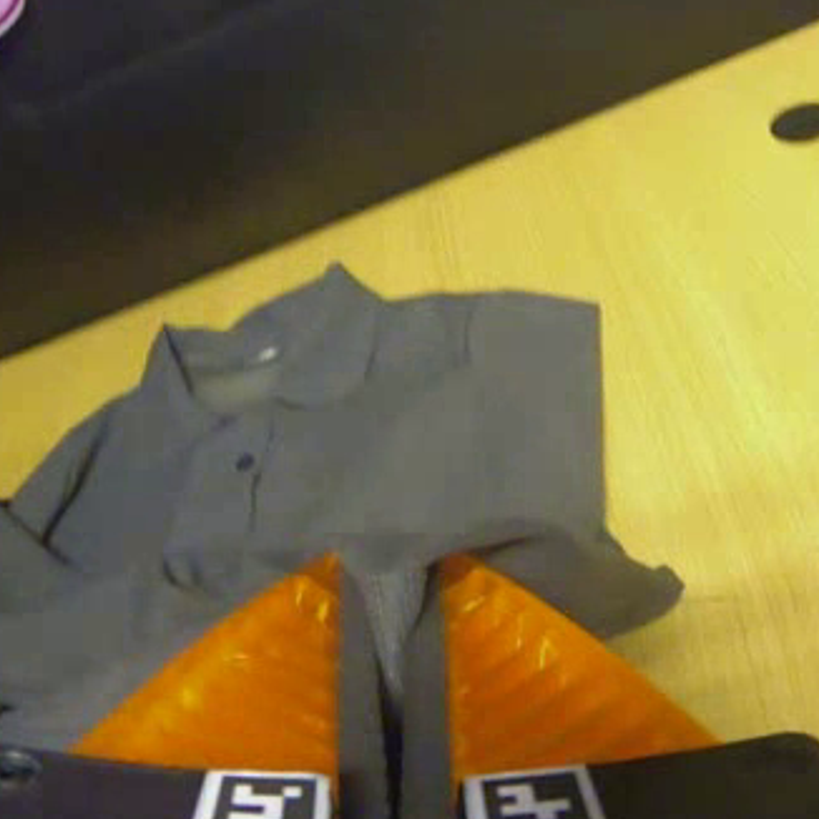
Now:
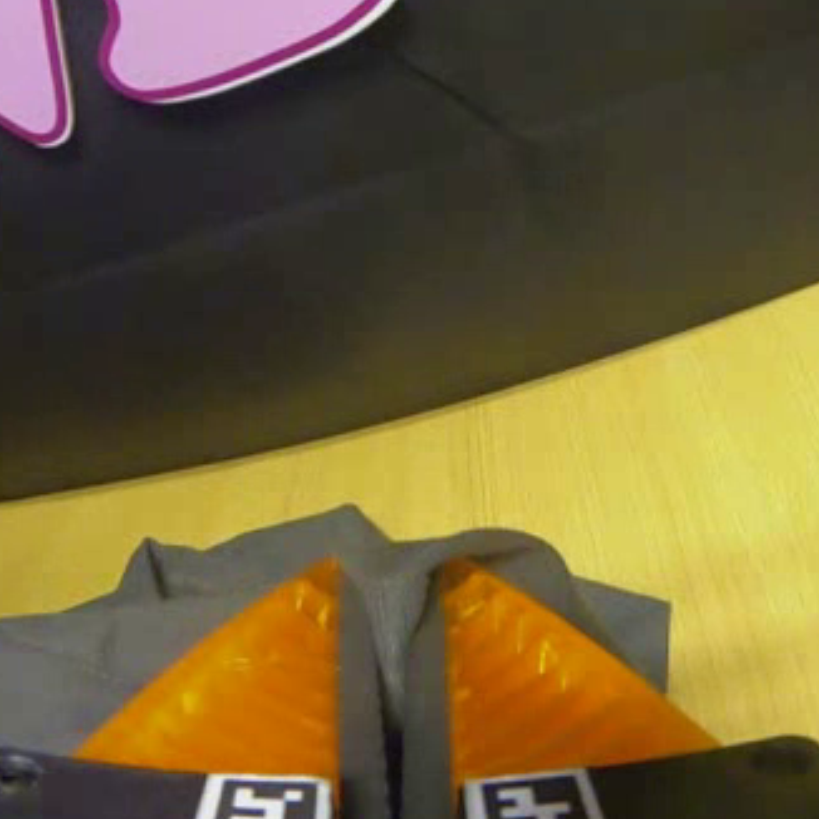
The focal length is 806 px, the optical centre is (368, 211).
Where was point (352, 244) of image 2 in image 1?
[320, 38]
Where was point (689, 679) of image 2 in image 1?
[632, 342]
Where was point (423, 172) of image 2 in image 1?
out of view
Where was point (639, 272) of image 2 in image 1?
[554, 55]
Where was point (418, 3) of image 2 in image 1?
out of view
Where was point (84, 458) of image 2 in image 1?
[105, 277]
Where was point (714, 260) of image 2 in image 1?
[616, 43]
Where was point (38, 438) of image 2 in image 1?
[65, 260]
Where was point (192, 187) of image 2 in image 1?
out of view
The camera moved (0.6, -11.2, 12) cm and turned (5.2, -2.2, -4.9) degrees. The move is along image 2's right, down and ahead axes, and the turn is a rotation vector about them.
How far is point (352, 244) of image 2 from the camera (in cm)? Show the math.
Match in image 1: (320, 38)
Lens distortion: too large to triangulate
Depth ≈ 45.5 cm
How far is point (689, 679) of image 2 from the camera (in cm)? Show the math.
Match in image 1: (632, 342)
Lens distortion: too large to triangulate
Depth ≈ 29.4 cm
